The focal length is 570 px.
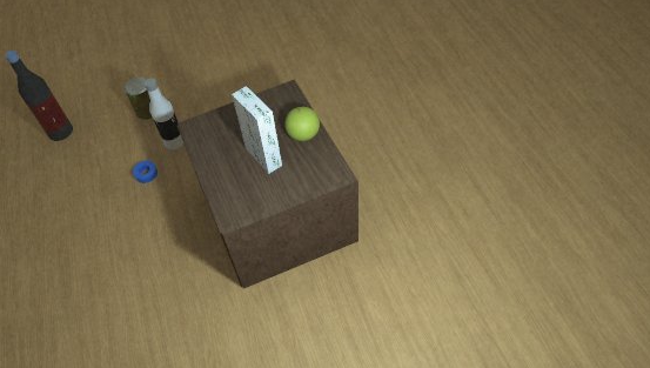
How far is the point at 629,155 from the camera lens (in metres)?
1.483

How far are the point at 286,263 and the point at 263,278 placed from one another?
6.3 centimetres

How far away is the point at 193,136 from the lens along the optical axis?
1277 millimetres

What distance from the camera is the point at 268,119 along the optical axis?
3.563 ft

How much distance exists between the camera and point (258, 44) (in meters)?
1.827

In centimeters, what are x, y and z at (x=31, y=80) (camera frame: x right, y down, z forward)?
(-79.2, -28.0, 146.5)

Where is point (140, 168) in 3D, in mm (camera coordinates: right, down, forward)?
(-511, -43, 1527)

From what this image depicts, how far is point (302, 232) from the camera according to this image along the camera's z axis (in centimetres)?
123.5

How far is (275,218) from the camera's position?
1.150 meters

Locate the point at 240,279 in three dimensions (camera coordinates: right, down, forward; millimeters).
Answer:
(-194, 217, 1273)

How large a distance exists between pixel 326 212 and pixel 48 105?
0.884 metres

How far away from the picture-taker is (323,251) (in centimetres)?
133.8

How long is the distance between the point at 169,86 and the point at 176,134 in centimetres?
26.3

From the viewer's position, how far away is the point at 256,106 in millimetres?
1087

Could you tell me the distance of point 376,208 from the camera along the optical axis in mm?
1427
